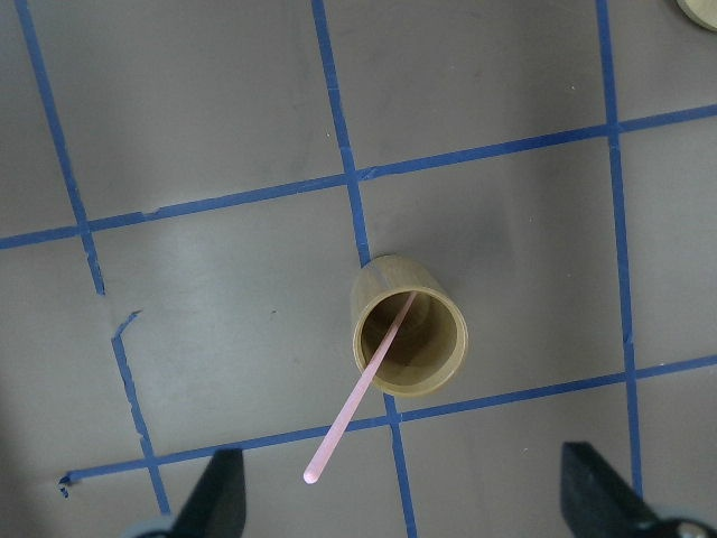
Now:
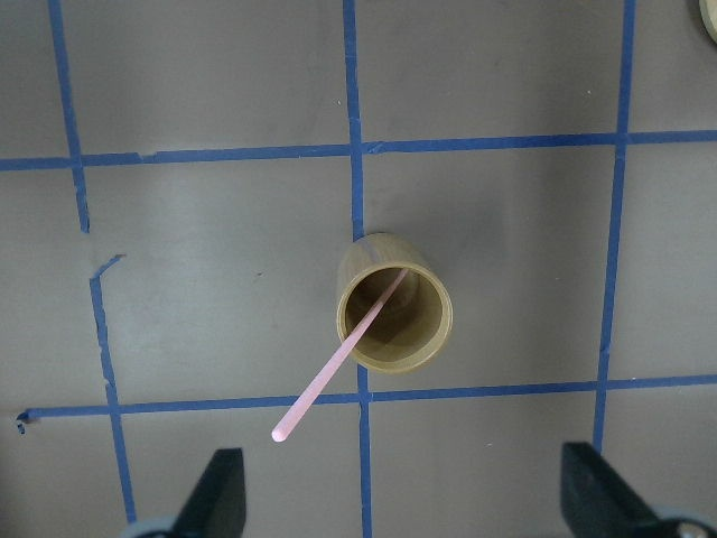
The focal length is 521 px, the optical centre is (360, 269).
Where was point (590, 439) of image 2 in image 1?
[627, 431]
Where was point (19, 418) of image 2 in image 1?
[61, 482]
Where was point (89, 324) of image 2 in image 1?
[116, 382]
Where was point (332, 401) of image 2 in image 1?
[362, 427]
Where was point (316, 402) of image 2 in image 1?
[347, 431]
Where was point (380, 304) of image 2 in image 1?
[395, 328]
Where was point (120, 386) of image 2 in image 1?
[154, 438]
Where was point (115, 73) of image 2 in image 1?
[110, 138]
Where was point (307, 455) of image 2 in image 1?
[345, 483]
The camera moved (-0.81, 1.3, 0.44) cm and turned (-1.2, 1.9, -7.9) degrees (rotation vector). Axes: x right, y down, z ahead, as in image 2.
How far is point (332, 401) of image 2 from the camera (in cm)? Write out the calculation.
Match in image 1: (362, 427)
Lens distortion: small
Corrected for the turn = (362, 427) rotated by (1.2, -1.9, 7.9) degrees = (324, 413)
Disparity in y = 413 − 401 = 12 px
Pixels from centre = 413 − 269 = 144 px
Depth = (focal length × move down − pixels from centre × move ahead) ÷ disparity = (521 × 1.3 − 144 × 0.44) ÷ 12 = (677.3 − 63.36) ÷ 12 = 613.94 ÷ 12 = 51.2 cm
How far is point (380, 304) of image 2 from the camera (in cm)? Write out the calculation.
Match in image 1: (395, 328)
Lens distortion: small
Corrected for the turn = (395, 328) rotated by (1.2, -1.9, 7.9) degrees = (370, 320)
Disparity in y = 320 − 304 = 16 px
Pixels from centre = 320 − 269 = 51 px
Depth = (focal length × move down − pixels from centre × move ahead) ÷ disparity = (521 × 1.3 − 51 × 0.44) ÷ 16 = (677.3 − 22.44) ÷ 16 = 654.86 ÷ 16 = 40.9 cm
